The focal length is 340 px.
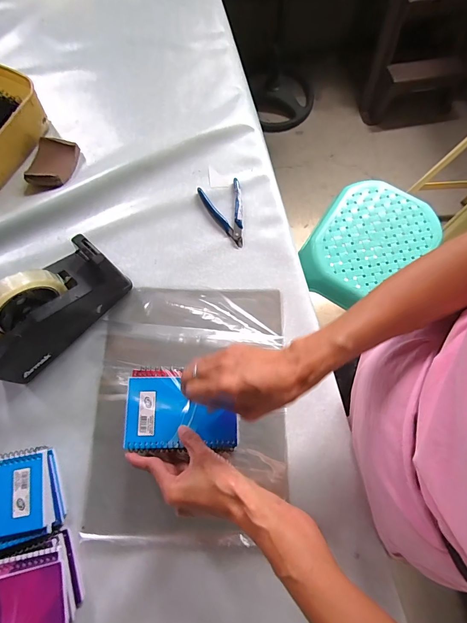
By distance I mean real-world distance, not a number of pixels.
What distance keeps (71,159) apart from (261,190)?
328 millimetres

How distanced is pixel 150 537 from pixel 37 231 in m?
0.472

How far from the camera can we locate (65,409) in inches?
18.15

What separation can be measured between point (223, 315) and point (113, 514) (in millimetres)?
295

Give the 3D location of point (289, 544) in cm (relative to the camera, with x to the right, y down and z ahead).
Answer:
(4.8, 19.8, 28.6)

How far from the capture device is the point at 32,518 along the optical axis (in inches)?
15.33

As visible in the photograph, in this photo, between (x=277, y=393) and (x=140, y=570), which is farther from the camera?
(x=140, y=570)

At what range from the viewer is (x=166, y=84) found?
2.088 ft

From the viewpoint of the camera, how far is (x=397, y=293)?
1.040 feet

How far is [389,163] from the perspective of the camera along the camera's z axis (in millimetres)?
1703

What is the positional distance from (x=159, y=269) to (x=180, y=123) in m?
0.287

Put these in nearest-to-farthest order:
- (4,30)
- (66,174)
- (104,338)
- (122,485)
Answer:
(122,485) < (104,338) < (66,174) < (4,30)

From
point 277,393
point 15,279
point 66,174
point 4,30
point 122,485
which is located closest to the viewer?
point 277,393

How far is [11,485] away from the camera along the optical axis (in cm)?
40.0

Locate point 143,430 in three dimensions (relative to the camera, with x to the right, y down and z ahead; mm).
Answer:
(-106, 140, 397)

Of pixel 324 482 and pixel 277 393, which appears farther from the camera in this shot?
pixel 324 482

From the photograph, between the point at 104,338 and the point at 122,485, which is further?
the point at 104,338

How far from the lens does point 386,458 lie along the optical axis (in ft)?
1.067

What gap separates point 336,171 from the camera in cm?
158.1

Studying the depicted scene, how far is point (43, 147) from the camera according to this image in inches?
22.65

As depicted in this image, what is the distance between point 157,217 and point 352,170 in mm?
1468

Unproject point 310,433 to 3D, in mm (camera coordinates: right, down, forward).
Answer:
(103, 162, 449)

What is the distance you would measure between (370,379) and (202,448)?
0.657ft
